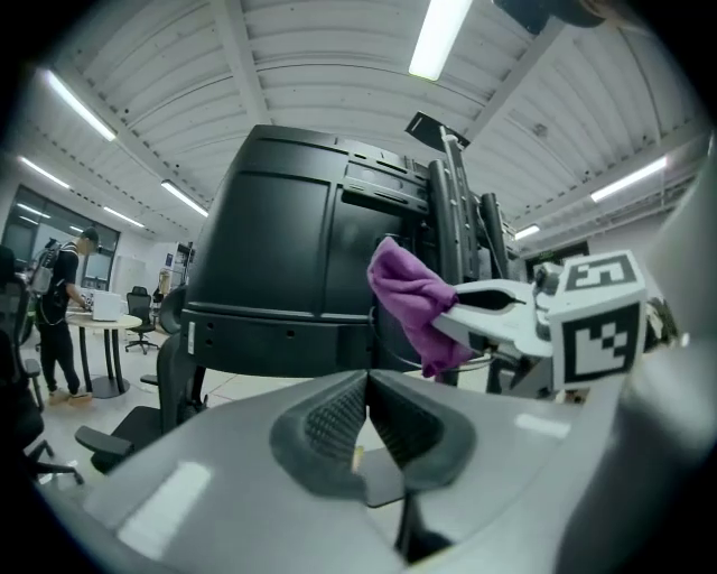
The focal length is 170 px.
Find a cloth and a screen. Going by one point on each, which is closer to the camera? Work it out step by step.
Cloth: at (415, 302), depth ≈ 16.7 cm
Screen: at (292, 259), depth ≈ 32.8 cm
Comparison: 16.7 < 32.8
Closer to the camera: cloth
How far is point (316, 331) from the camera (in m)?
0.296
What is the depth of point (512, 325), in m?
0.112
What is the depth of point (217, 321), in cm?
24.9
